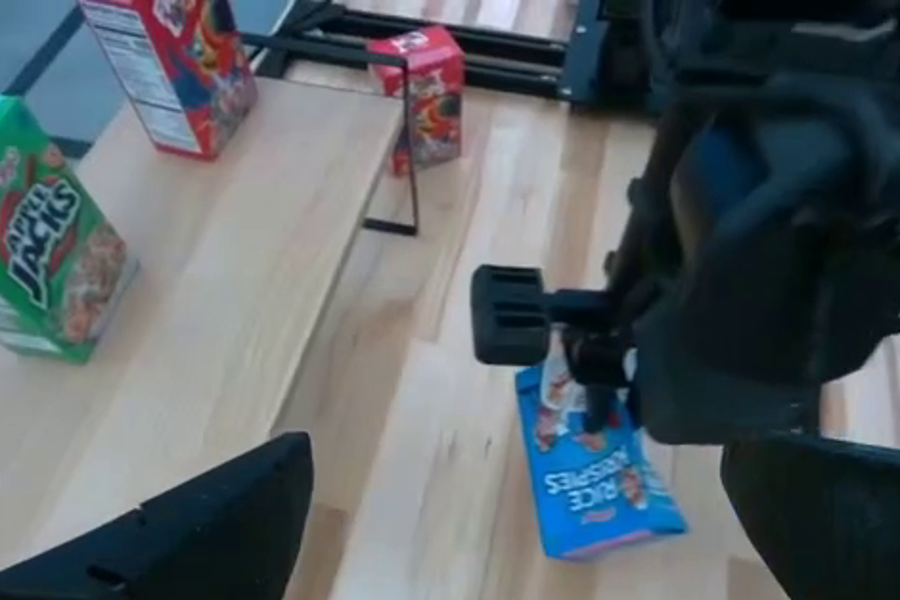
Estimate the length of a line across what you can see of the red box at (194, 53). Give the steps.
Physical size ≈ 7.8 cm
Edges: (125, 91), (236, 31)
Apparent size = √((236 - 125)² + (91 - 31)²) = 126 px
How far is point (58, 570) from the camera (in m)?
0.061
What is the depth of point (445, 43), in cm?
51.8
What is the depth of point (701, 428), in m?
0.243
